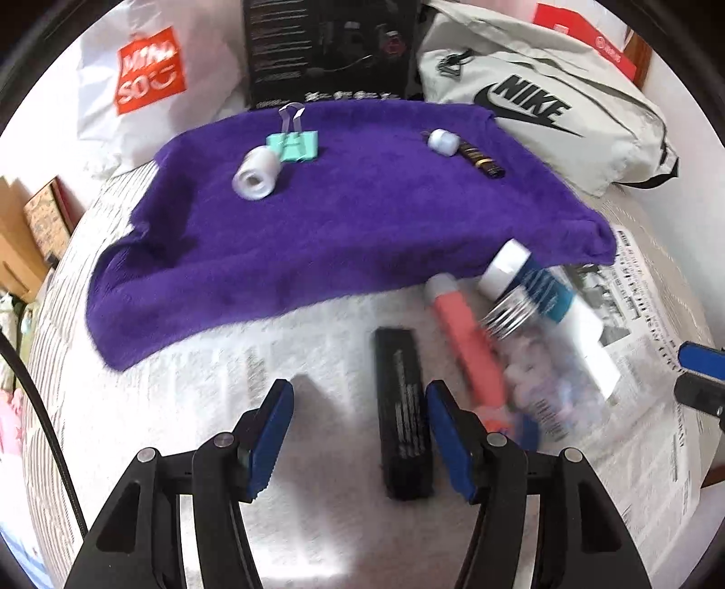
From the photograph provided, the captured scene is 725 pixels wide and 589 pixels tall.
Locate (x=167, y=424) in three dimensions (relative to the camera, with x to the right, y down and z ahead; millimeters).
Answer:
(-98, 56, 110)

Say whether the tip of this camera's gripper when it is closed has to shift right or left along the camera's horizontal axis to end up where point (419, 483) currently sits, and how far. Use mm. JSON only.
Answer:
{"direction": "right", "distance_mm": 25}

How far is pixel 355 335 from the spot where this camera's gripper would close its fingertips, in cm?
2.7

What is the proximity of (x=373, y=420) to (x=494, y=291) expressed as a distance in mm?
93

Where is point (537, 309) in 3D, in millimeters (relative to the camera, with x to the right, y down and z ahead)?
(90, -3, 119)

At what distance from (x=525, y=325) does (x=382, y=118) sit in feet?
0.830

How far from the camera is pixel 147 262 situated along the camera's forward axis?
12.6cm

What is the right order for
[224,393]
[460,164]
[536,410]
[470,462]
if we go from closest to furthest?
1. [470,462]
2. [536,410]
3. [224,393]
4. [460,164]

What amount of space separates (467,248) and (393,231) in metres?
0.043

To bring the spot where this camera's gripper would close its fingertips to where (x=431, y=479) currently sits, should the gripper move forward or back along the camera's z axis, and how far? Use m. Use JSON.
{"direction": "back", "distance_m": 0.033}

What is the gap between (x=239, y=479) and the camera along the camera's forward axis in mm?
62

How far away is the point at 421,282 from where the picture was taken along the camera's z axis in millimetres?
152

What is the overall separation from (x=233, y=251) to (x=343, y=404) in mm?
113

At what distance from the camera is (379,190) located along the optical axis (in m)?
0.192

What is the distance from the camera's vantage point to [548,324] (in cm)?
11.5

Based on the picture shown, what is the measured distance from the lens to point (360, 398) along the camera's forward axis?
0.125m

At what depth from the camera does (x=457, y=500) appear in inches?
3.87

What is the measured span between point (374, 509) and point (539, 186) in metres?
0.274

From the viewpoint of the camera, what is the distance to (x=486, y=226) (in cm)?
13.3

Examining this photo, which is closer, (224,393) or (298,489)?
(298,489)

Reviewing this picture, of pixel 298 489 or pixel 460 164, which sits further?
pixel 460 164

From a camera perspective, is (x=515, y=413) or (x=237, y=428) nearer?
(x=237, y=428)

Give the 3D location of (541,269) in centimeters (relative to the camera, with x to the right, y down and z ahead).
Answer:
(9.8, -2.4, 12.4)

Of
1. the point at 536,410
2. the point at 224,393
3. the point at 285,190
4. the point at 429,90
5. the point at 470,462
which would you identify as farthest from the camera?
the point at 429,90

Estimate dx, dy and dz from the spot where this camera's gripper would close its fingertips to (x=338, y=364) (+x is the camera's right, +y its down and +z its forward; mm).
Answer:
(-9, -11, 2)

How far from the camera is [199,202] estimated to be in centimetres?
18.3

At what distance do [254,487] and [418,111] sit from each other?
334mm
